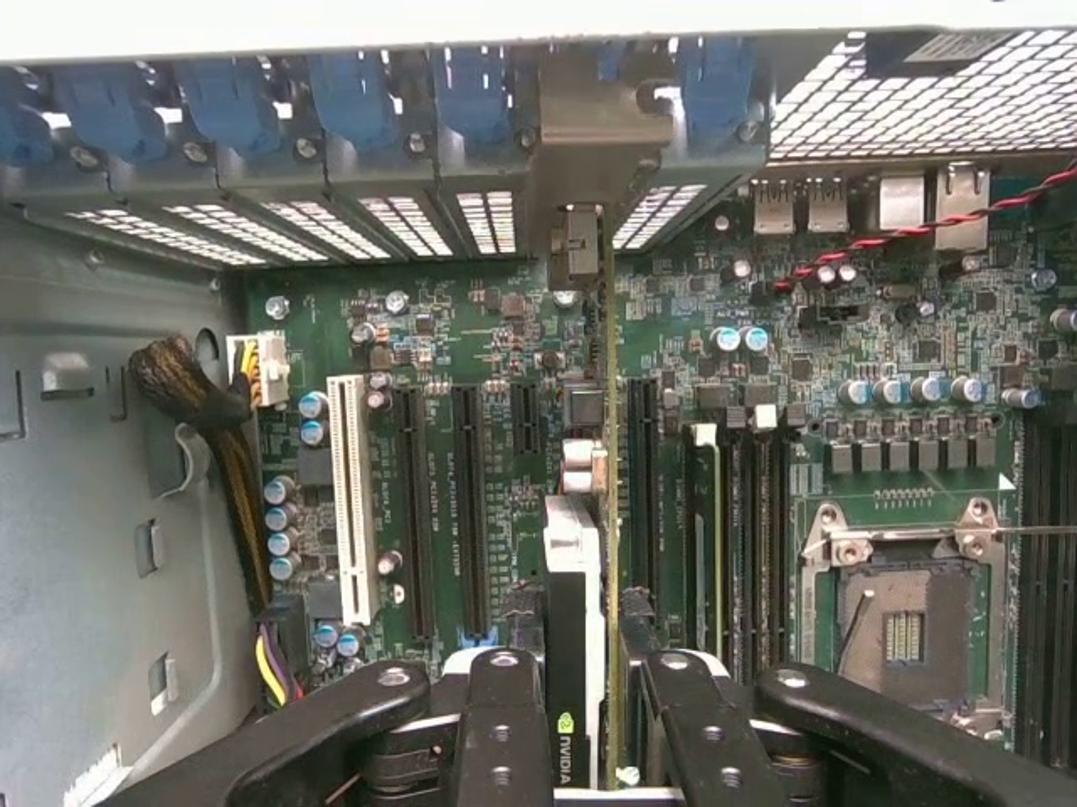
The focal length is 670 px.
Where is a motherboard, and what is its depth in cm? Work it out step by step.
Position in the image: (820, 429)
Edges: (259, 438), (1026, 479)
Span in pixels = √((1026 − 259)² + (479 − 438)²) = 768 px
True span ≈ 27.8 cm
Depth = focal length × true span ÷ span in pixels = 670 × 27.8 ÷ 768 = 24.3 cm
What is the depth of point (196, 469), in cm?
18.8
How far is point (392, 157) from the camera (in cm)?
12.1
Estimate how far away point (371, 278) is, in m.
0.23
